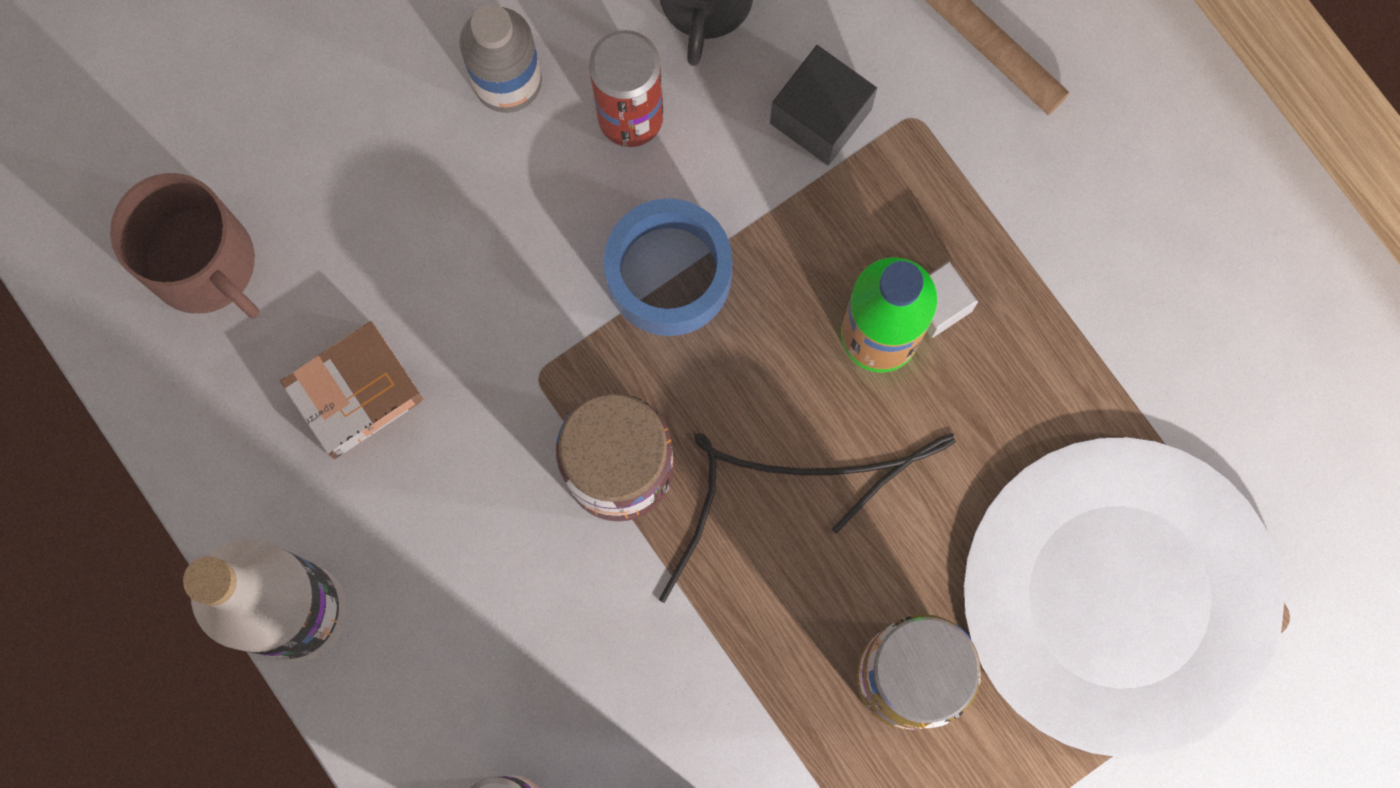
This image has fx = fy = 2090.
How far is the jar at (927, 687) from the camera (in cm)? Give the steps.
True span ≈ 7.8 cm
Opposite edges: (887, 627), (950, 721)
Span in the image = sqrt((950 - 887)^2 + (721 - 627)^2) = 113 px
Depth = focal length * true span / span in the image = 2090 * 7.8 / 113 = 144.3 cm
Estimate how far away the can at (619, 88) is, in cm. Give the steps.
True span ≈ 5.0 cm
Opposite edges: (593, 90), (661, 86)
Span in the image = sqrt((661 - 593)^2 + (90 - 86)^2) = 68 px
Depth = focal length * true span / span in the image = 2090 * 5.0 / 68 = 153.7 cm
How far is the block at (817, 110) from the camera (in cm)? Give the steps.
True span ≈ 7.1 cm
Opposite edges: (795, 141), (849, 68)
Span in the image = sqrt((849 - 795)^2 + (141 - 68)^2) = 91 px
Depth = focal length * true span / span in the image = 2090 * 7.1 / 91 = 163.1 cm
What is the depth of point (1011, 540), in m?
1.605
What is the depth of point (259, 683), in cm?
245.4
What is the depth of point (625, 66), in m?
1.542
